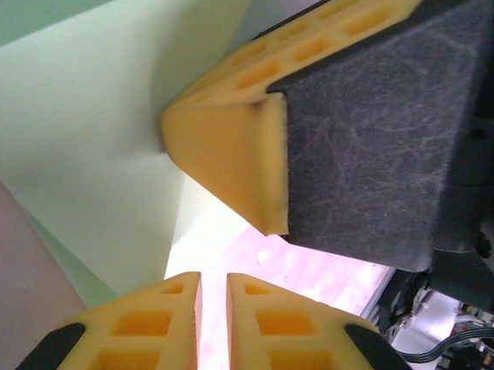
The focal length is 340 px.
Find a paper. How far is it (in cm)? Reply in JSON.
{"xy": [58, 108], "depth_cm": 7.3}
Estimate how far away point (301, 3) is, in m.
0.121
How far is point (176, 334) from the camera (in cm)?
6.1
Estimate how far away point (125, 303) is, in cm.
7.3
